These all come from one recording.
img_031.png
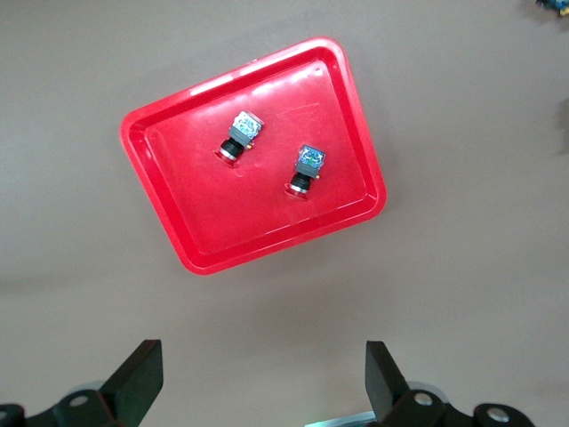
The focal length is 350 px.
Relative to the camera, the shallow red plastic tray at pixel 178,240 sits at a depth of 0.527 m.
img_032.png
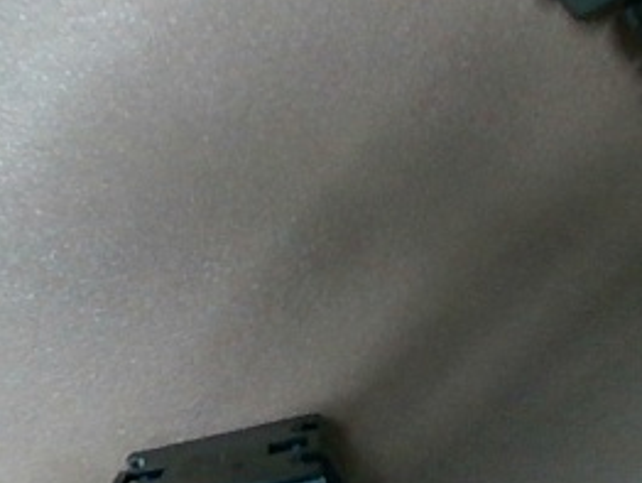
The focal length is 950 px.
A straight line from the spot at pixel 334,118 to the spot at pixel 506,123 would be 0.029 m long.
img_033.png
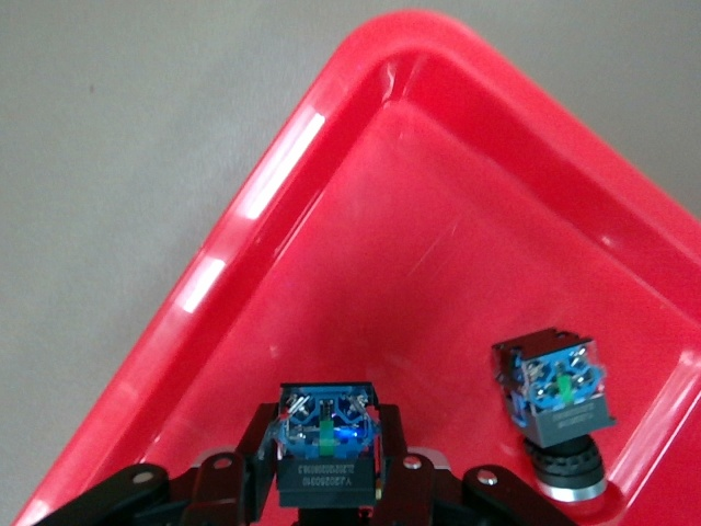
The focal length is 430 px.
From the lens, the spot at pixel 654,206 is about 0.174 m away.
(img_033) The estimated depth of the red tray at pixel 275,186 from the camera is 0.151 m.
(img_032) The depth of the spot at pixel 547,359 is 0.163 m.
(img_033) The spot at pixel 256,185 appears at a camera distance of 0.150 m.
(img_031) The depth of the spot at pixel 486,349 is 0.620 m.
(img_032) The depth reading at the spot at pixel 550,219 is 0.160 m.
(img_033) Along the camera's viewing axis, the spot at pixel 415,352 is 0.191 m out.
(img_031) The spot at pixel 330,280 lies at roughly 0.579 m from the camera.
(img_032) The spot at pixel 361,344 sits 0.160 m from the camera.
